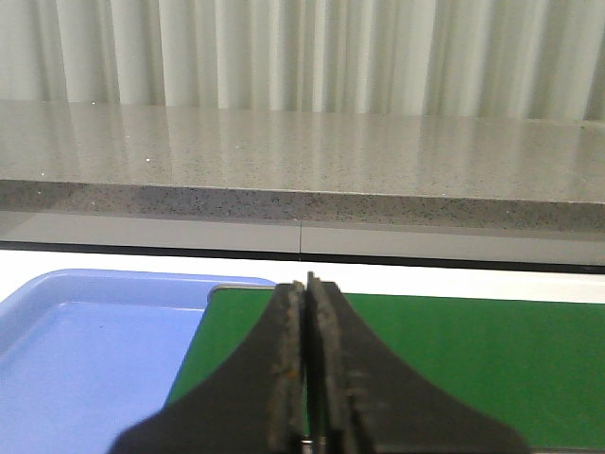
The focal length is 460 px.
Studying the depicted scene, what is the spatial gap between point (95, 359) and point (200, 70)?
83.1cm

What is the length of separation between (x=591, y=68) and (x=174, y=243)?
3.178ft

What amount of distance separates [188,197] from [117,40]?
676 mm

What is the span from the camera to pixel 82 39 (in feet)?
3.533

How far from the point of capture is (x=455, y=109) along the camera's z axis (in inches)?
42.32

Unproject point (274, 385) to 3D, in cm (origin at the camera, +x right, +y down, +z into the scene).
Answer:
(-0.4, 2.7, 7.0)

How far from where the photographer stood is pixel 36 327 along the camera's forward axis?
1.463ft

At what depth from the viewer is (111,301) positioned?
48.4 cm

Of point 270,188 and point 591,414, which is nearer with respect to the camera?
point 591,414

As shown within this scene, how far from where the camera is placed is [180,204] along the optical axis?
0.577m

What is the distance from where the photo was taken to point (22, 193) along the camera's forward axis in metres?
0.582

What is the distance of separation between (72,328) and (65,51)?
856mm

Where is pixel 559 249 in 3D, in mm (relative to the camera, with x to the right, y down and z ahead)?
(318, 54, 582)

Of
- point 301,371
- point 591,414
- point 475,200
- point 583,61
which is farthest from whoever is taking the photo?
point 583,61

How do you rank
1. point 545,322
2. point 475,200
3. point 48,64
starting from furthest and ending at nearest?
point 48,64 > point 475,200 > point 545,322

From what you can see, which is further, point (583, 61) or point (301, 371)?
point (583, 61)

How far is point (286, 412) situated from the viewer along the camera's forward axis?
0.213ft

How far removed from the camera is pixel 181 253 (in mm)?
611

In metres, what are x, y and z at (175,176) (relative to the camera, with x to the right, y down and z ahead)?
(-0.167, -0.038, 0.604)

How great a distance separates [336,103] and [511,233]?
60.6cm

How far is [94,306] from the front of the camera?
48.0 cm

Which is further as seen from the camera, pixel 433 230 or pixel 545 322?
pixel 433 230

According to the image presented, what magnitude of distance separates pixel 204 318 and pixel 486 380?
7.95 inches
